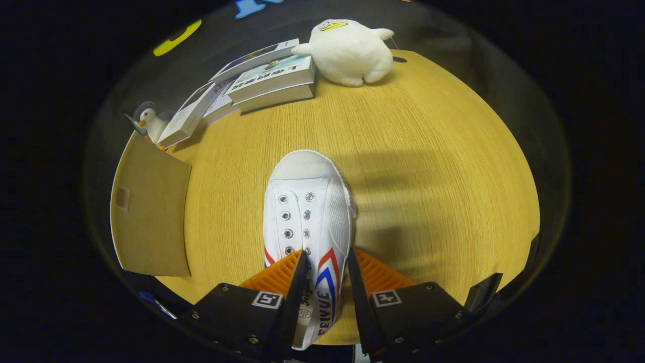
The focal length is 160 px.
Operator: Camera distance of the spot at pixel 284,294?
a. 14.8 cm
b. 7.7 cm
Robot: b. 7.7 cm
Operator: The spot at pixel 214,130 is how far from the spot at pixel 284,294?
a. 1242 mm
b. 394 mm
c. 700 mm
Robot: b. 394 mm
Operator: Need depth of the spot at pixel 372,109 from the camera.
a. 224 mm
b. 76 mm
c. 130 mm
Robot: a. 224 mm
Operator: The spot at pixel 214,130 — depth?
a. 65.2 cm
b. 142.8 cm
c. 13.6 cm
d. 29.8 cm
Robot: d. 29.8 cm
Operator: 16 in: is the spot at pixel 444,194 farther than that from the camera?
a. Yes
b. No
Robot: b. No
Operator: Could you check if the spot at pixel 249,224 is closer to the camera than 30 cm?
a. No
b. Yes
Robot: b. Yes
